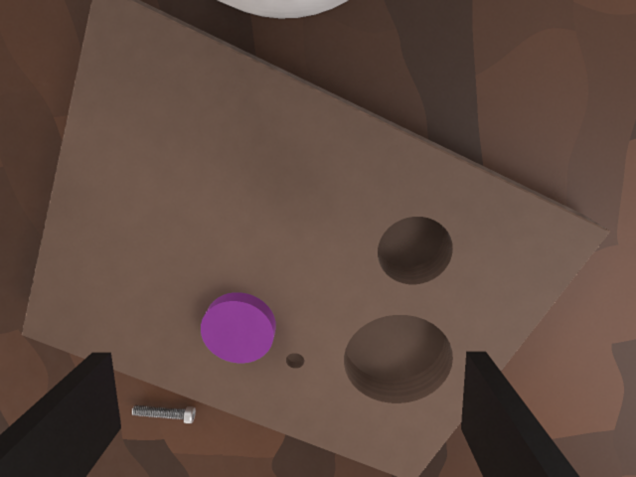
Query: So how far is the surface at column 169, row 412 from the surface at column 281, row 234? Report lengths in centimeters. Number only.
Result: 11.9
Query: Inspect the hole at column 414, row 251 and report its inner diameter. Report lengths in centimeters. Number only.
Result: 2.7
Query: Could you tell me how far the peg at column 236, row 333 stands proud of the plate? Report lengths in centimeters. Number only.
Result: 0.7
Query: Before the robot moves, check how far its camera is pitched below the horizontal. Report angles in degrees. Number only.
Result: 68
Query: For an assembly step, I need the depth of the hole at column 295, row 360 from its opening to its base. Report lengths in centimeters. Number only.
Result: 0.4
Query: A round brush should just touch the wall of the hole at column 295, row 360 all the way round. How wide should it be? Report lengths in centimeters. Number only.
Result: 0.8
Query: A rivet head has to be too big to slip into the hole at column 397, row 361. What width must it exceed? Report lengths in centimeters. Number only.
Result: 4.4
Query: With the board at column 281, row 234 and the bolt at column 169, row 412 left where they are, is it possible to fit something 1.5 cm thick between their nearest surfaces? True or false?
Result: true
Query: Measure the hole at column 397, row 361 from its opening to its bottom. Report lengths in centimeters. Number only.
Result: 1.5
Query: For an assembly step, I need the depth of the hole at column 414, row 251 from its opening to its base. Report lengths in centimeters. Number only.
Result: 1.5
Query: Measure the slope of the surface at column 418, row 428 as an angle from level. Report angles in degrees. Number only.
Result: 0
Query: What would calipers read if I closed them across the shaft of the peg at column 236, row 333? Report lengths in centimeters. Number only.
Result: 2.9
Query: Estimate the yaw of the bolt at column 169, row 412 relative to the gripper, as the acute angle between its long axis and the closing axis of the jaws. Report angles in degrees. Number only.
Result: 5
